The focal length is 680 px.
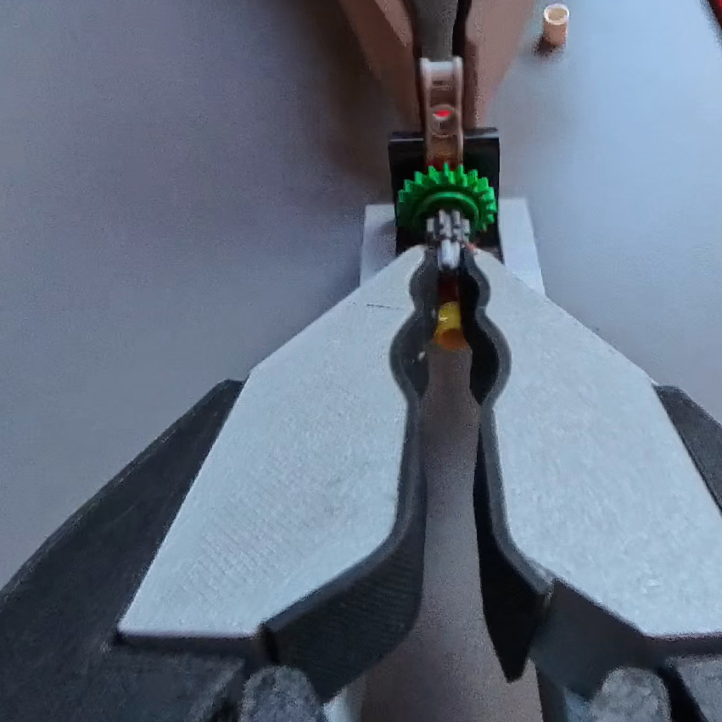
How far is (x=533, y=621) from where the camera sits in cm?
7.1

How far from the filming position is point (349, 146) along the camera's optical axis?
7.77 inches

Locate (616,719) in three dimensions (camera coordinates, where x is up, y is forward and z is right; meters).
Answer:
(-0.030, 0.056, 0.022)

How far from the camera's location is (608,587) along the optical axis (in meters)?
0.067

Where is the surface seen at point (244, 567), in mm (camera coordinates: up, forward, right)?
(-21, 74, -11)

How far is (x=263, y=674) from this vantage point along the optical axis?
0.064 metres

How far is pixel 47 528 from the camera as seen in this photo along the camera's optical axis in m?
0.179

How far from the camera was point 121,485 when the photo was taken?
3.38 inches

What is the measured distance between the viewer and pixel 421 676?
148 millimetres

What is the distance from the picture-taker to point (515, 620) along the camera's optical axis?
0.074m

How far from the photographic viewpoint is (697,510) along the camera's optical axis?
2.89 inches
